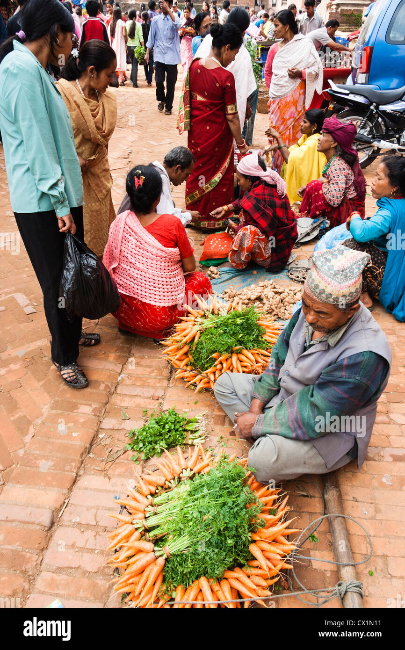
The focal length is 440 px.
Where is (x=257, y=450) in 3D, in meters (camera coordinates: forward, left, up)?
(2.03, -0.26, -0.58)

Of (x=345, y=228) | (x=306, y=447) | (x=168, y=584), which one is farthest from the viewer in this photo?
(x=345, y=228)

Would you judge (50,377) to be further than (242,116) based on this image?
No

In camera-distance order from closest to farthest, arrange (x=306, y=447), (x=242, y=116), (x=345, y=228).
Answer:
(x=306, y=447)
(x=345, y=228)
(x=242, y=116)

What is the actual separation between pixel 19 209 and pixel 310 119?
3891 millimetres

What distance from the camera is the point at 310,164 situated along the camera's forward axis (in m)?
4.95

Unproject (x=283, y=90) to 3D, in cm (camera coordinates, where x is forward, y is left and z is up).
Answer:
(564, -104, 301)

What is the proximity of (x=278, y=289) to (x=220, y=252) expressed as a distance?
834 mm

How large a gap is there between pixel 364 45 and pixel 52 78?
6.26 m

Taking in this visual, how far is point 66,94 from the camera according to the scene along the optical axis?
9.41 ft

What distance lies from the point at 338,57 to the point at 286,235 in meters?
6.68

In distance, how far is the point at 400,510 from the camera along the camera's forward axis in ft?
6.89

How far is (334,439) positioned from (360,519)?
41 centimetres

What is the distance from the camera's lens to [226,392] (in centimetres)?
250

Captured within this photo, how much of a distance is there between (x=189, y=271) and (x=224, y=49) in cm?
242

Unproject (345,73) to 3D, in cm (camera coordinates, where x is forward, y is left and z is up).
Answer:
(820, -267, 470)

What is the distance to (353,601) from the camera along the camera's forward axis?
1693 mm

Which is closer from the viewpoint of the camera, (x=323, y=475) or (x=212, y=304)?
(x=323, y=475)

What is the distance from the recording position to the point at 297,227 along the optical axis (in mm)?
4602

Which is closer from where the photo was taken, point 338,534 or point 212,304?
point 338,534

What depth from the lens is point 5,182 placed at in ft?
19.1

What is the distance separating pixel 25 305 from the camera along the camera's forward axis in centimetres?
357

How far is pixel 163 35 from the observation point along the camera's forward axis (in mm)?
8844
